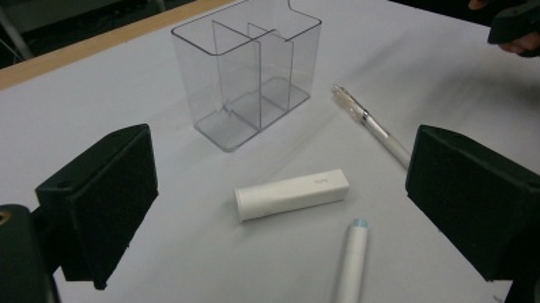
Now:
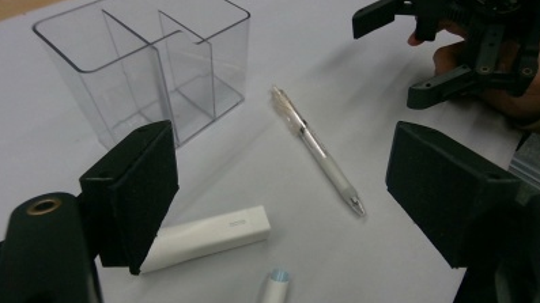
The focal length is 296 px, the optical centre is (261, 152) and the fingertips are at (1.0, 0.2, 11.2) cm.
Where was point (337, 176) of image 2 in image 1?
[401, 152]
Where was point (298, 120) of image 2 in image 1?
[360, 110]
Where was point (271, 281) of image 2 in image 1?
[353, 227]
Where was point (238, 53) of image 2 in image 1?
[309, 57]
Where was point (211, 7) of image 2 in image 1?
[288, 19]
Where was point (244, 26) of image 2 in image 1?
[316, 31]
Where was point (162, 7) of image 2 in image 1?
[251, 20]
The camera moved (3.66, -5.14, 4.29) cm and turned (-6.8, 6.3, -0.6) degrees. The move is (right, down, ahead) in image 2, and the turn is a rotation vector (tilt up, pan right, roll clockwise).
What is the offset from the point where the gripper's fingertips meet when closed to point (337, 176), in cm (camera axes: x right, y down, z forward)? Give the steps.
In image 1: (401, 152)
Lens distortion: small
Corrected for the turn = (401, 152) rotated by (6.8, -6.3, 0.6) degrees = (364, 119)
Parallax in y = 119 − 176 = -57 px
Pixels from centre = 119 − 152 = -33 px
Depth = (focal length × move down − pixels from centre × move ahead) / parallax = (296 × (-5.14) − (-33) × 4.29) / (-57) = (-1521.44 − (-141.57)) / (-57) = -1379.87 / (-57) = 24.2 cm
Right of the camera = (x − centre x) × depth / focal length = (337 − 261) × 24.2 / 296 = 6.2 cm
Down from the camera = (y − centre y) × depth / focal length = (176 − 152) × 24.2 / 296 = 2.0 cm
From the fingertips = (right, down, depth) − fingertips = (6.2, 2.0, 24.2) − (1.0, 0.2, 11.2) = (5.2, 1.8, 13.0) cm
Is that point where the fingertips would close? no
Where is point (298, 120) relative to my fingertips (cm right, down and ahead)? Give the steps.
In image 1: (360, 110)
Lens distortion: small
Corrected for the turn = (360, 110) rotated by (6.8, -6.3, 0.6) degrees = (327, 76)
Parallax in y = 76 − 120 = -44 px
Pixels from centre = 76 − 152 = -76 px
Depth = (focal length × move down − pixels from centre × move ahead) / parallax = (296 × (-5.14) − (-76) × 4.29) / (-44) = (-1521.44 − (-326.04)) / (-44) = -1195.4 / (-44) = 27.2 cm
Right of the camera = (x − centre x) × depth / focal length = (298 − 261) × 27.2 / 296 = 3.4 cm
Down from the camera = (y − centre y) × depth / focal length = (120 − 152) × 27.2 / 296 = -2.9 cm
From the fingertips = (right, down, depth) − fingertips = (3.4, -2.9, 27.2) − (1.0, 0.2, 11.2) = (2.4, -3.1, 16.0) cm
Is that point where the fingertips would close? no
